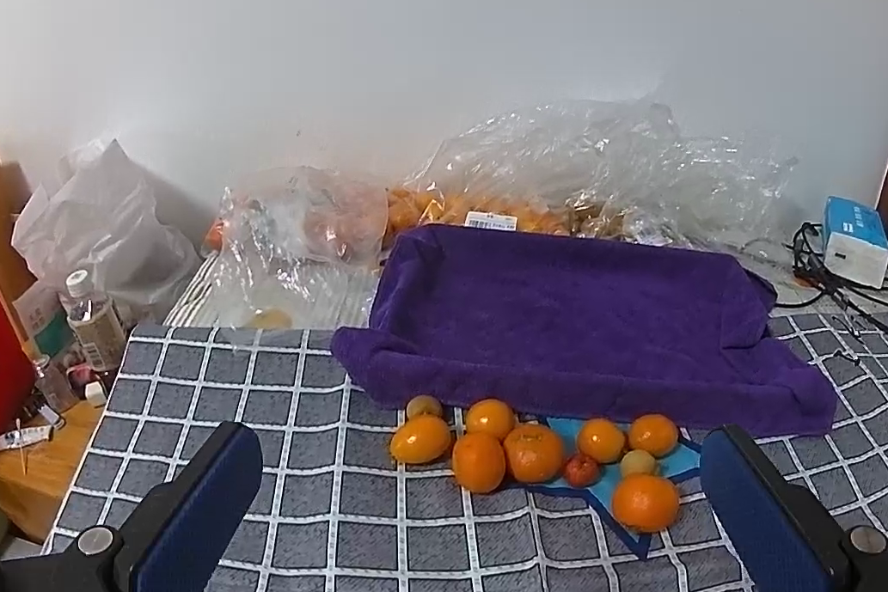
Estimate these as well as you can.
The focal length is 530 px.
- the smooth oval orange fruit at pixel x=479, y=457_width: 0.034 m
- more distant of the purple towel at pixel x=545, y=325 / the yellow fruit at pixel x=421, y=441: the purple towel
